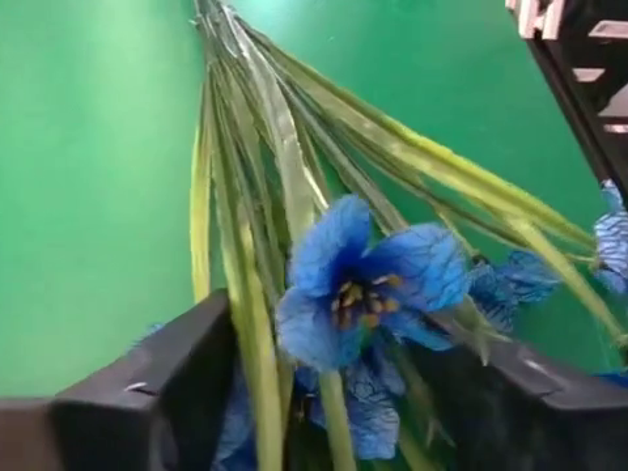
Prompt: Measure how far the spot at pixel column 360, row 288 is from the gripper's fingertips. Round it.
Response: It's 3 cm.

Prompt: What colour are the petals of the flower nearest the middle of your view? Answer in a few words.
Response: Bright blue

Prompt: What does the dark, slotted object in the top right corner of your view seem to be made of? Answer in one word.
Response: Plastic

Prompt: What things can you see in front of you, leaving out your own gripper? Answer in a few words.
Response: Artificial flowers, a black slotted object, a green surface

